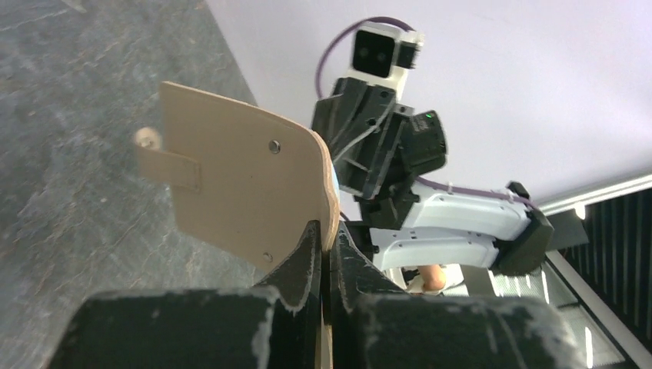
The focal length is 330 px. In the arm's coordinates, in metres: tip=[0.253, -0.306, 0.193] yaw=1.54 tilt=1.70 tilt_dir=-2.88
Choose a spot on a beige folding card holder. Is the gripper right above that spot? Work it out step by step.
Beige folding card holder: at (243, 164)
Spot straight below the gripper: (30, 333)
Gap right in the image ≈ -0.029 m (measured parallel to the ground, though from here the point appears right of the landing spot)
Gap up in the image ≈ 0.036 m
Image right, in the arm's axes = (cos(yaw), sin(yaw)) = (cos(1.54), sin(1.54)) = (0.031, 1.000)
Image up, in the arm's axes = (-sin(yaw), cos(yaw)) = (-1.000, 0.031)
Move = gap right * image right + gap up * image up = -0.029 * (0.031, 1.000) + 0.036 * (-1.000, 0.031) = (-0.037, -0.028) m
New position = tip + move = (0.253, -0.306) + (-0.037, -0.028) = (0.216, -0.334) m
Distance to move = sqrt((-0.037)^2 + (-0.028)^2) = 0.046 m
Lined up (within 0.02 m)? 0.046 >= 0.02, so no
